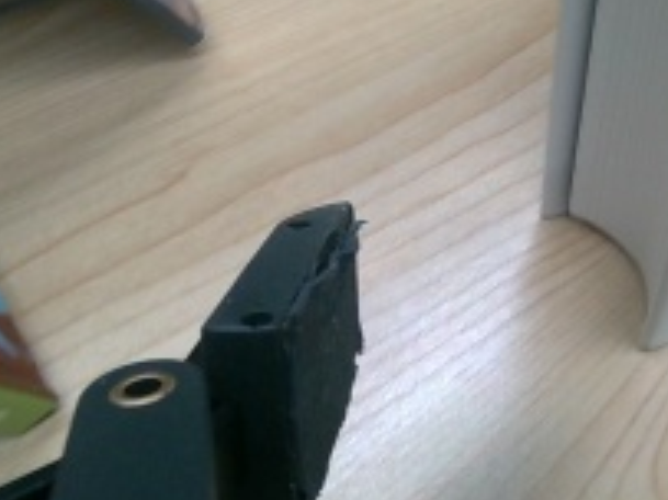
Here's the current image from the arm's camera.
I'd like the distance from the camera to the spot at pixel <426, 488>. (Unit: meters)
0.132 meters

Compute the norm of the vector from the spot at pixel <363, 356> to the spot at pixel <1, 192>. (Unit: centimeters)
10.1 centimeters

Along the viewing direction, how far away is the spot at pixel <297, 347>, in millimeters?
74 millimeters

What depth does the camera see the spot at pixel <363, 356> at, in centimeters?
15.0 centimeters

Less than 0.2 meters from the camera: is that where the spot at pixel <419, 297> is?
Yes

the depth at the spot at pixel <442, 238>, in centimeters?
16.7 centimeters

